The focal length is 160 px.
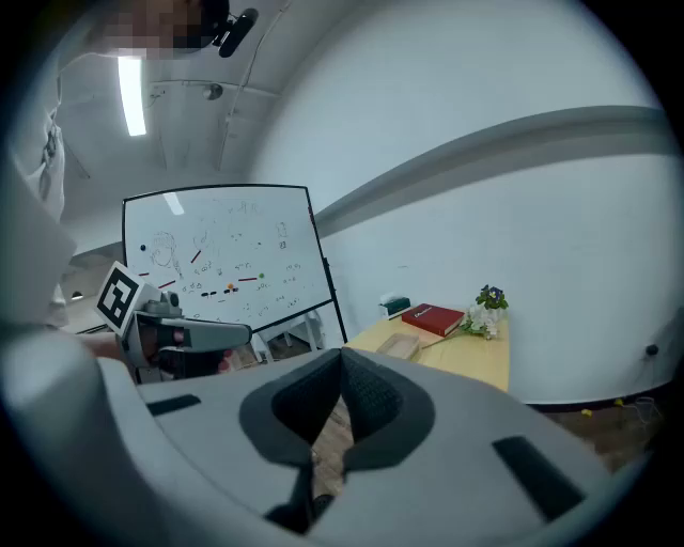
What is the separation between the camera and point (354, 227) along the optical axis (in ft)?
3.605

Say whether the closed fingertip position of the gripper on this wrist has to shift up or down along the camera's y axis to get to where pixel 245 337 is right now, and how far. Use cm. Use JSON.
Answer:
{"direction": "down", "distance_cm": 2.5}

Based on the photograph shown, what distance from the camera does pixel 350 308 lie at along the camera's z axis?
131.5 centimetres

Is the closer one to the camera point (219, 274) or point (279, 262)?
point (219, 274)

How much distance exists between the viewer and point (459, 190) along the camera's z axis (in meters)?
0.593

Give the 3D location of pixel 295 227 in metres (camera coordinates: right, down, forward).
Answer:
(-0.309, -0.293, 1.033)

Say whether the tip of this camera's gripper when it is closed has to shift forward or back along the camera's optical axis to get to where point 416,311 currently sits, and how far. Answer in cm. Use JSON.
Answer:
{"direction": "forward", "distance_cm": 63.2}

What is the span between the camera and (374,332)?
2.354 ft

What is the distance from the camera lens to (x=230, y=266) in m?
0.761

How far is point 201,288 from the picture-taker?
25.85 inches

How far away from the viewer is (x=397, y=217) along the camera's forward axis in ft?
2.814

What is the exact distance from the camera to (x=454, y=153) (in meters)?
0.534

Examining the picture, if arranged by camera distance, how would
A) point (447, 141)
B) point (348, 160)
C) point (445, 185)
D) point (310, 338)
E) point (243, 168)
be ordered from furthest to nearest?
point (243, 168), point (310, 338), point (348, 160), point (445, 185), point (447, 141)

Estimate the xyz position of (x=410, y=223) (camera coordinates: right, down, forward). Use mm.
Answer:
(374, -253, 808)

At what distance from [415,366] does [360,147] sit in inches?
38.24

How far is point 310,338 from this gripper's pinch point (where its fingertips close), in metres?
1.727

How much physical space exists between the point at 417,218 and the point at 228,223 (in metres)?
1.026

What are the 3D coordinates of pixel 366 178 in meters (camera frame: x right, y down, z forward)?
(0.127, -0.478, 0.764)

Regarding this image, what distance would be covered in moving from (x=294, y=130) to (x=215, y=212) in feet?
3.306

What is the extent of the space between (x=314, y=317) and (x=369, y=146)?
1520 mm

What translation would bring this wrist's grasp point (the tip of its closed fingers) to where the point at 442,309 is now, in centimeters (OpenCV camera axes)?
(49.1, 13.1, 57.6)

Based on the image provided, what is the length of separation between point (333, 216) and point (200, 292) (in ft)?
3.321

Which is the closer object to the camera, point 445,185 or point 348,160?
point 445,185

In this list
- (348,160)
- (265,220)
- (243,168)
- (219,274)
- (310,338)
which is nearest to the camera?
(219,274)

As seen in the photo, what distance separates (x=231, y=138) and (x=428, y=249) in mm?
2602

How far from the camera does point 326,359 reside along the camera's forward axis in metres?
0.094
